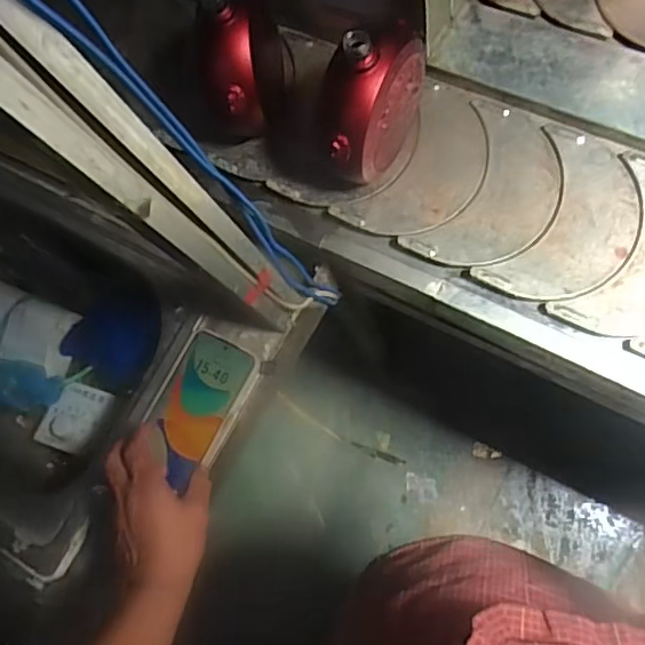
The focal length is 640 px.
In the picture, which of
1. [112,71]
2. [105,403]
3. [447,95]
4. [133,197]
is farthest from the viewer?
[105,403]

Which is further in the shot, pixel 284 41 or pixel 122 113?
pixel 284 41

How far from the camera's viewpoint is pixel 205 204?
40.9cm

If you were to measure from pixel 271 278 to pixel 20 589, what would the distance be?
1.306 feet

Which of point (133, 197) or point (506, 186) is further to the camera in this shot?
point (506, 186)

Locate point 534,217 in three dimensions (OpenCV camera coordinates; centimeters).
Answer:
(20.2, -10.0, 60.8)

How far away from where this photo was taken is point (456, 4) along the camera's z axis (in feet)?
2.115

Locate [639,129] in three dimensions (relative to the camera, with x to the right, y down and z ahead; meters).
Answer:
(0.296, -0.180, 0.594)

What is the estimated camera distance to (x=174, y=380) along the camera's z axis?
65.6cm

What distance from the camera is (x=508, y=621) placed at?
1.341 feet

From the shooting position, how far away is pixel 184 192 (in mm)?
383

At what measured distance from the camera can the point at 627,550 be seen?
1.144 m

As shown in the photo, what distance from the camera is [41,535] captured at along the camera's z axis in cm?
65.4

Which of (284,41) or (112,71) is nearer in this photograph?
(112,71)

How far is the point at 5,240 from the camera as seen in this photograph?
2.808 ft

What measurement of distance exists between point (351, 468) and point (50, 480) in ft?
1.984

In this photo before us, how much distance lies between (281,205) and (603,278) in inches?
12.51

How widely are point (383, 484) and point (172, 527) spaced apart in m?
0.775

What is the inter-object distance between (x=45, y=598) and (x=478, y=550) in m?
0.422

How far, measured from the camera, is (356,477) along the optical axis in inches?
49.23

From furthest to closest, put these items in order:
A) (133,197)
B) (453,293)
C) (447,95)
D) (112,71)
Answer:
(447,95) → (453,293) → (133,197) → (112,71)

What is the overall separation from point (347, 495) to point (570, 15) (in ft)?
3.006

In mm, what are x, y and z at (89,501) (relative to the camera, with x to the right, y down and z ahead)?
(-236, 181, 645)
